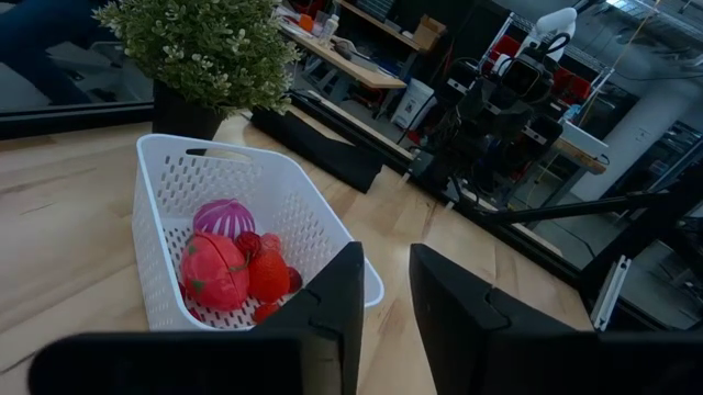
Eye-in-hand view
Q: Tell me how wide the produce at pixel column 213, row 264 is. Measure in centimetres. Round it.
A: 5
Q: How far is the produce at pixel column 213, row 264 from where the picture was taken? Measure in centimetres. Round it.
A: 26
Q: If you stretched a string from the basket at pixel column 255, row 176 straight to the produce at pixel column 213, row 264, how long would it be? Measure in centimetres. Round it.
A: 12
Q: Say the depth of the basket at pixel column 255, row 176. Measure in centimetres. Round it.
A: 36
